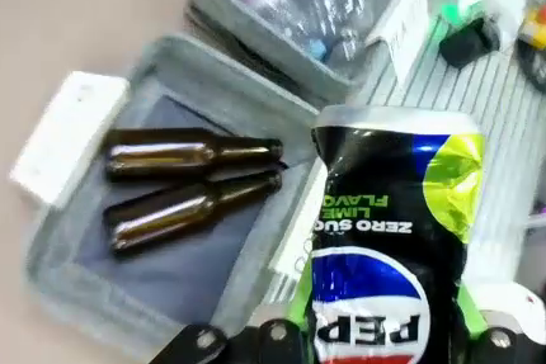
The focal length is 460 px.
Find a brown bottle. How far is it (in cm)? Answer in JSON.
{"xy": [165, 213], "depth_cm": 43.8}
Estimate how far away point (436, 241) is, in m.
0.115
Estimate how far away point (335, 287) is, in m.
0.117
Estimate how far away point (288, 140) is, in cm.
53.1
